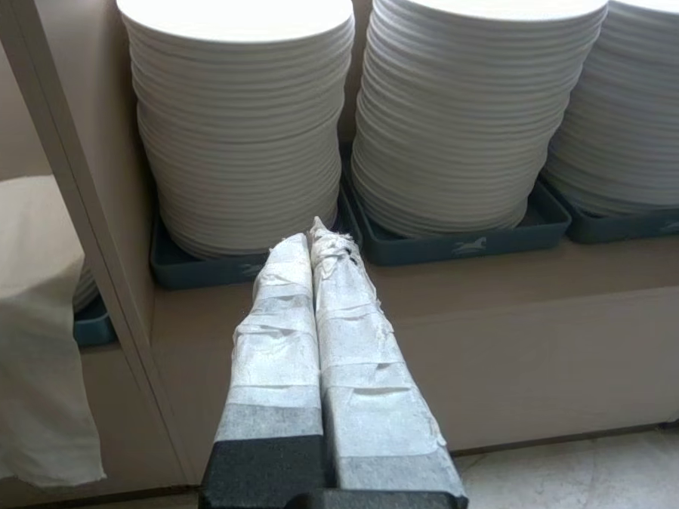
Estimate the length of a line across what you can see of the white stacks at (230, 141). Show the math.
Physical span ≈ 22.5 cm
Endpoints: (142, 141), (338, 141)
Span in pixels = 338 − 142 = 196 px
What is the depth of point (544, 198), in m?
0.644
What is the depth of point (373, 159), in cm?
61.0
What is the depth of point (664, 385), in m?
0.750
